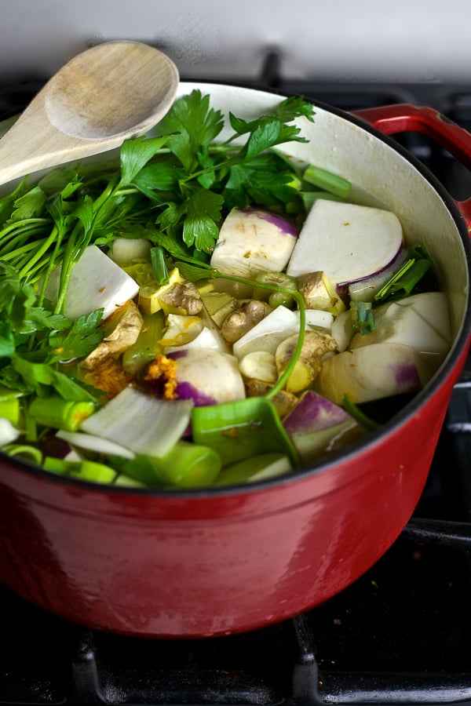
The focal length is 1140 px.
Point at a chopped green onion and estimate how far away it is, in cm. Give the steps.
Pixel: (242, 430)
Endpoints: (191, 421), (290, 438)
Size in the image = sqrt((290 - 191)**2 + (438 - 421)**2) = 100 px
True size ~ 4.7 cm
Depth = focal length * true size / size in the image = 1140 * 4.7 / 100 = 53.6 cm
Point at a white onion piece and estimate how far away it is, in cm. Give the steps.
Pixel: (141, 422)
Endpoints: (84, 421), (188, 423)
Size in the image = sqrt((188 - 84)**2 + (423 - 421)**2) = 104 px
True size ~ 4.9 cm
Depth = focal length * true size / size in the image = 1140 * 4.9 / 104 = 53.7 cm
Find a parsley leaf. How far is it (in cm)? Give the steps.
Pixel: (202, 220)
Endpoints: (198, 249), (206, 189)
Size in the image = sqrt((206 - 198)**2 + (249 - 189)**2) = 61 px
True size ~ 3.3 cm
Depth = focal length * true size / size in the image = 1140 * 3.3 / 61 = 61.7 cm
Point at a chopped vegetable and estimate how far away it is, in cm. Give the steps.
Pixel: (345, 242)
Endpoints: (293, 252), (402, 231)
Size in the image = sqrt((402 - 293)**2 + (252 - 231)**2) = 111 px
True size ~ 6.3 cm
Depth = focal length * true size / size in the image = 1140 * 6.3 / 111 = 64.7 cm
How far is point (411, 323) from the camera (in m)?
0.595
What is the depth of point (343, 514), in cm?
50.9
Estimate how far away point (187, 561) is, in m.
0.495
